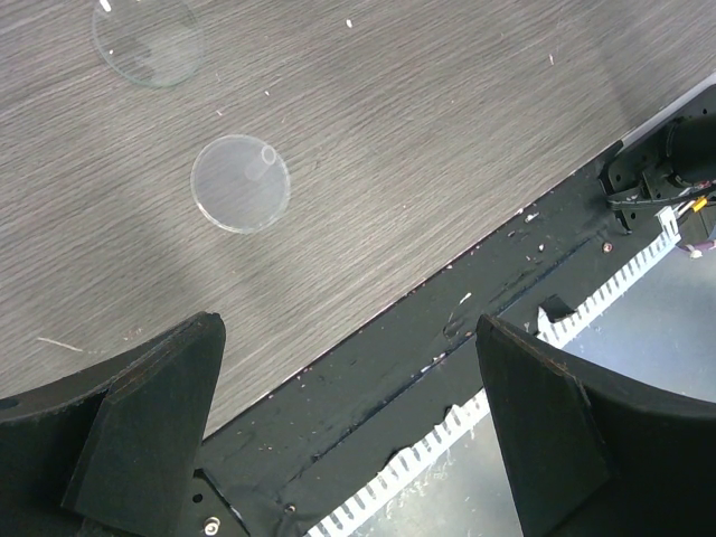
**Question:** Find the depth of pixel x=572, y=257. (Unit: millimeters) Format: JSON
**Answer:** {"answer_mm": 395}

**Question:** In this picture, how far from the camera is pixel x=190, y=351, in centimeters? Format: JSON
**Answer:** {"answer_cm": 12}

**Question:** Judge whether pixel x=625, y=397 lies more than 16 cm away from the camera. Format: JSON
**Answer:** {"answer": false}

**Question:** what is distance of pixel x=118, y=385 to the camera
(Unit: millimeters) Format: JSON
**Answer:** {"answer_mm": 85}

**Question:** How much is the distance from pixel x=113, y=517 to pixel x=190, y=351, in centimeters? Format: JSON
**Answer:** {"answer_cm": 4}

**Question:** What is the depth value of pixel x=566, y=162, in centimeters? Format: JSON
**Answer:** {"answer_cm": 39}

